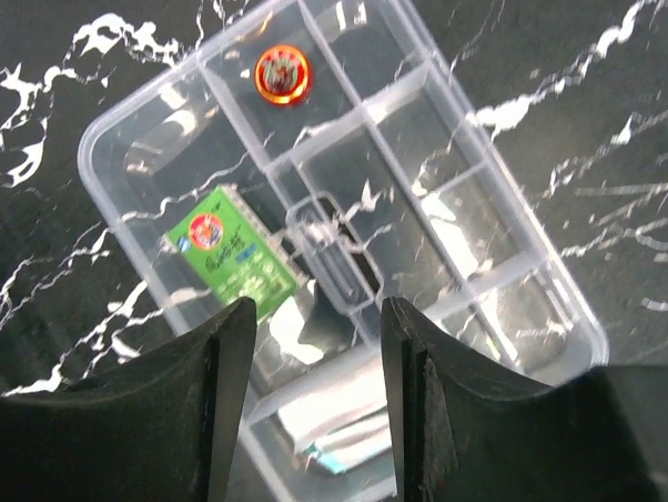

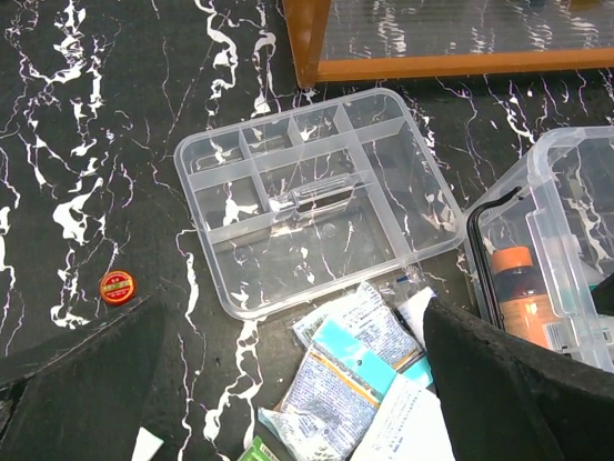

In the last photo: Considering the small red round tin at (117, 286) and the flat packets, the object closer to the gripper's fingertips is the flat packets.
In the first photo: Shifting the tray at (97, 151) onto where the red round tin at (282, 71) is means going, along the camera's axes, 95 mm right, 30 mm up and 22 mm back.
